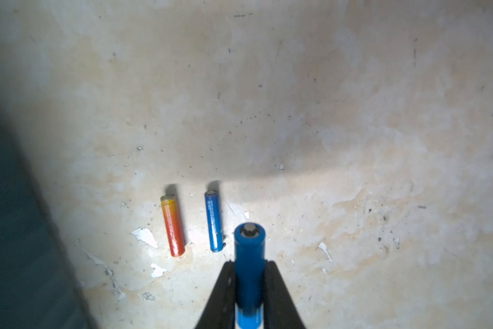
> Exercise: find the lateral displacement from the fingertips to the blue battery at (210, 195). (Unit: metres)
Left 0.022 metres.
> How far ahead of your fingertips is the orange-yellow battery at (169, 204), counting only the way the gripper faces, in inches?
Roughly 1.6 inches.
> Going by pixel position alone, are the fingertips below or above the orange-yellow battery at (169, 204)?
Below.
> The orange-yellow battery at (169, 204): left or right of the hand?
Left.
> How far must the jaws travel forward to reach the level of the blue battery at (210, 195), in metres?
Roughly 0.046 metres.
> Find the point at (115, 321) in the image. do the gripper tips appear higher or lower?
Higher.
